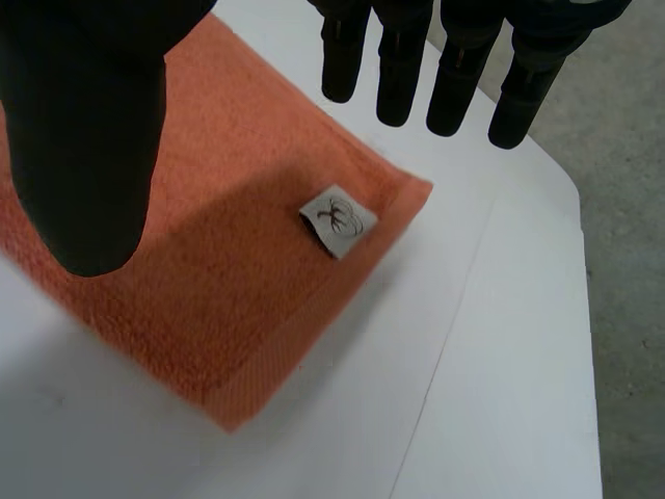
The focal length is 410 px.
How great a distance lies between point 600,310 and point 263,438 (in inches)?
29.52

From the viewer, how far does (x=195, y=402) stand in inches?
5.88

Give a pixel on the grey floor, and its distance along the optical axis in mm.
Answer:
[623, 155], 582 mm

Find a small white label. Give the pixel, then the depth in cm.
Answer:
(339, 219), 24.7 cm

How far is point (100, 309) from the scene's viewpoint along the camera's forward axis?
0.489 ft

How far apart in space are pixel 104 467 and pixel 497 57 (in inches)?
25.96

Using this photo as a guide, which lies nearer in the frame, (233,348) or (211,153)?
(233,348)

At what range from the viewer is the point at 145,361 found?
0.486 ft

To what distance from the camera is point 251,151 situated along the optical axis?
0.242m

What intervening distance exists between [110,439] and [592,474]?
0.267 meters

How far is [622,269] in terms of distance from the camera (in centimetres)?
66.0

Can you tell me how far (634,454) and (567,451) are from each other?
81.8 centimetres

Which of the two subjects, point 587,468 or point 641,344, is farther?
point 641,344

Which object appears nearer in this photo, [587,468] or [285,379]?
[285,379]

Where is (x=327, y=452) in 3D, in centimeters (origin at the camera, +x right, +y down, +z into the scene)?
(0.0, 8.3, 16.4)

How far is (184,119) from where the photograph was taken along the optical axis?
0.744 feet

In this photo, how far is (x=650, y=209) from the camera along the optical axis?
1.970 feet

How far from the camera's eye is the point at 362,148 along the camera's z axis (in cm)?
30.3

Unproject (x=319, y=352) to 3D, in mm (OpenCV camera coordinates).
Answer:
(-4, 49, 189)
